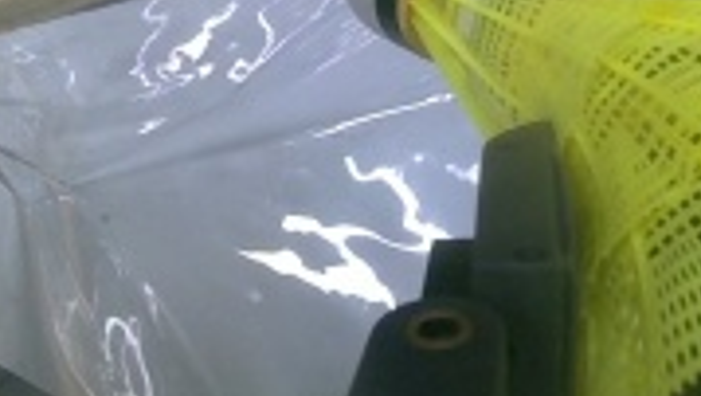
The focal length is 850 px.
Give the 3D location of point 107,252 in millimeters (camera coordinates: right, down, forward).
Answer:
(-79, 18, 310)

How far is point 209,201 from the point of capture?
1.038 feet

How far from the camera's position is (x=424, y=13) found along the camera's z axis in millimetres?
170

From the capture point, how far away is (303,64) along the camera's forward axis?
13.44 inches

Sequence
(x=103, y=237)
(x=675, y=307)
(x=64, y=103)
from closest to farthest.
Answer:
1. (x=675, y=307)
2. (x=103, y=237)
3. (x=64, y=103)

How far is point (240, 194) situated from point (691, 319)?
0.25 metres

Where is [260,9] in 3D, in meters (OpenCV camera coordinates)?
(-0.035, -0.077, 0.354)

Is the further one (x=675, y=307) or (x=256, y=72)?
(x=256, y=72)

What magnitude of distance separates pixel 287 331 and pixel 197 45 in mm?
124

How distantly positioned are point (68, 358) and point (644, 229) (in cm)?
23.2

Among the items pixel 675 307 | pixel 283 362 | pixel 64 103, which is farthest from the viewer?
pixel 64 103

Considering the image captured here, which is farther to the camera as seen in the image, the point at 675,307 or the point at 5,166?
the point at 5,166

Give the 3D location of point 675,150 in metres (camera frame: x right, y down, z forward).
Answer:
(0.039, -0.006, 0.098)

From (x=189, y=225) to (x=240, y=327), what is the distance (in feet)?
0.14

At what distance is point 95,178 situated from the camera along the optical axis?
323mm

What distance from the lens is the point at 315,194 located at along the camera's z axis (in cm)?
31.5

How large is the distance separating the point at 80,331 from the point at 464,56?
179mm

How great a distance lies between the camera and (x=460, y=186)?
31.4cm

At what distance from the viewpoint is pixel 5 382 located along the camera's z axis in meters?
0.22

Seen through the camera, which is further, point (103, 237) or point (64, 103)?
point (64, 103)

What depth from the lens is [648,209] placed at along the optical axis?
0.306 feet

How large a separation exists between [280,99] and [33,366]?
121 mm

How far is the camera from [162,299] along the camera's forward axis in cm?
30.1
